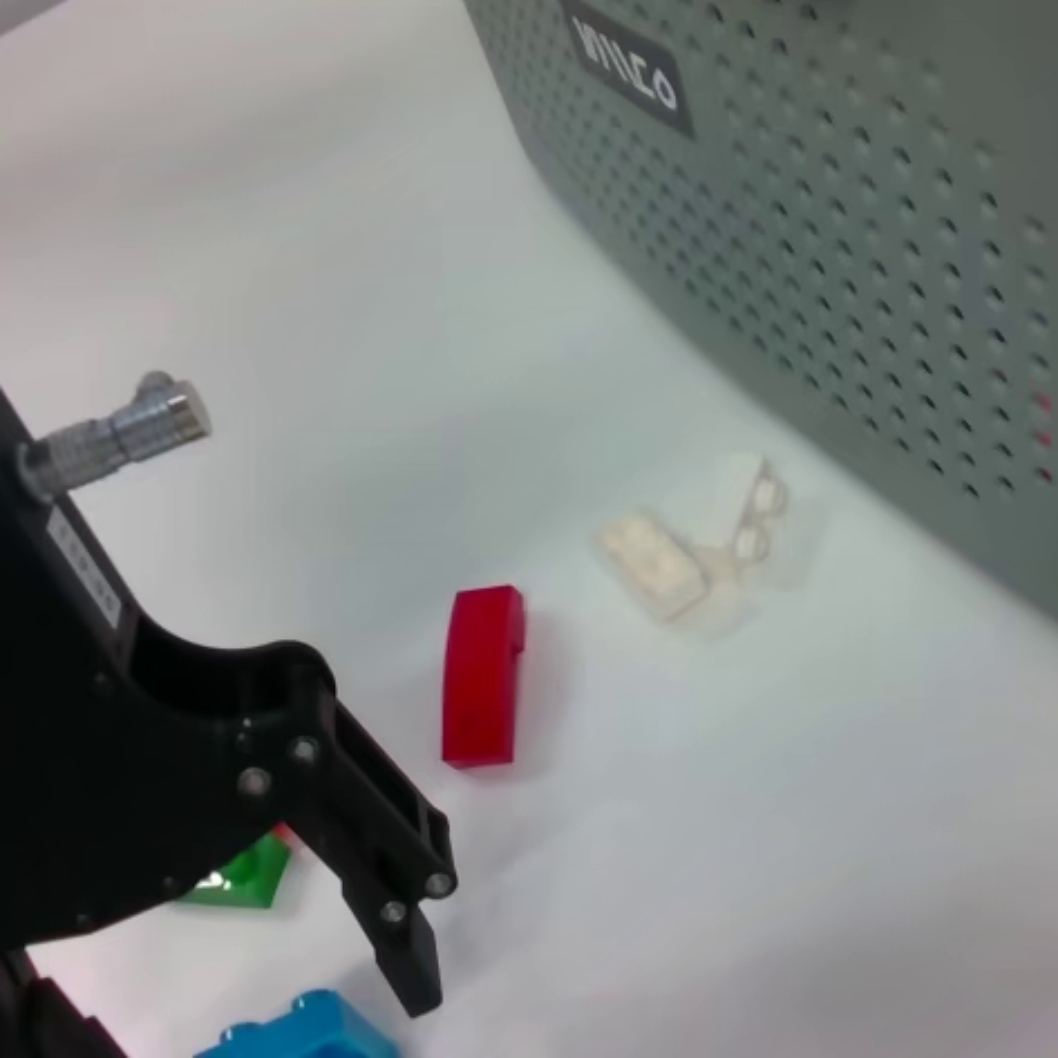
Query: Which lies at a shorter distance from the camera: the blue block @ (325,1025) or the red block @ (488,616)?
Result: Depth-wise, of the blue block @ (325,1025) and the red block @ (488,616), the nearer is the blue block.
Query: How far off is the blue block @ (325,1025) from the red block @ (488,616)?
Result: As the crow flies, the red block @ (488,616) to the blue block @ (325,1025) is 106 millimeters.
